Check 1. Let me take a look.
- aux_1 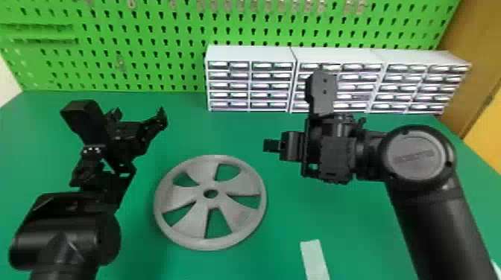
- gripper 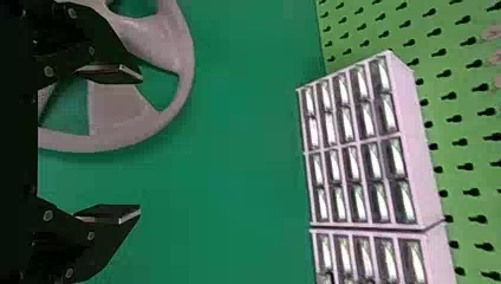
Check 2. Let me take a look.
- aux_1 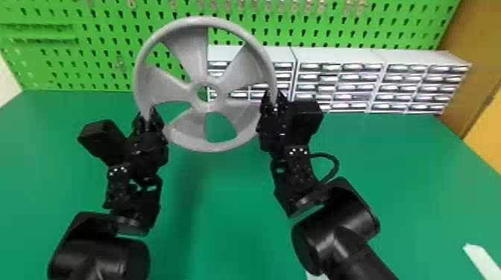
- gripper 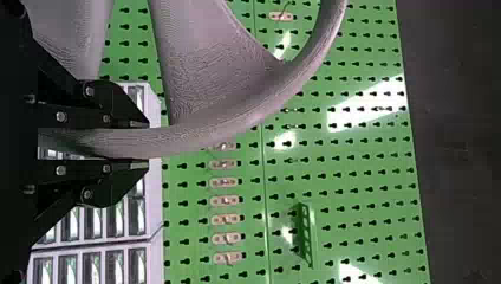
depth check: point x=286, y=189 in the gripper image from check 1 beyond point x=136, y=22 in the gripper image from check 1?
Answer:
yes
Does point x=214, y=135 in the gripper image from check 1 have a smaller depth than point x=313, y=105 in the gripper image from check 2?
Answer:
yes
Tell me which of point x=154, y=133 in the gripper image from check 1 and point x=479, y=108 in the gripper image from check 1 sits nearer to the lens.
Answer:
point x=154, y=133 in the gripper image from check 1
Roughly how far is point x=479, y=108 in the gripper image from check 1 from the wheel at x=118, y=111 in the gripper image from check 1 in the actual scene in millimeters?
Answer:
633
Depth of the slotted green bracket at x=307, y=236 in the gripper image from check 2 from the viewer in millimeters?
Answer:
666
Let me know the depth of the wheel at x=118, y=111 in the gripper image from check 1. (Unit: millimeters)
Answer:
325
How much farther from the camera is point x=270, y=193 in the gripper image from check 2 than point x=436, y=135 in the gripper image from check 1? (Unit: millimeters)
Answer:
178
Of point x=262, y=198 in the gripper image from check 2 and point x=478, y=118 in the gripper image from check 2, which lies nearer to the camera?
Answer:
point x=262, y=198 in the gripper image from check 2
